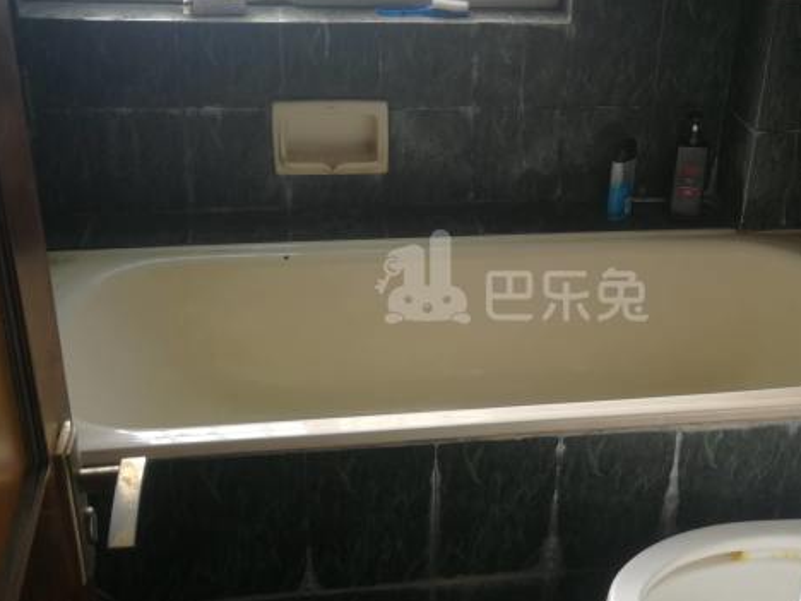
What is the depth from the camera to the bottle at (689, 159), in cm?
238.7
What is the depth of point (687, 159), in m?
2.362
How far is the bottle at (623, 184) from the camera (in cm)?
235.3
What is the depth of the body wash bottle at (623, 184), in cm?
235.3
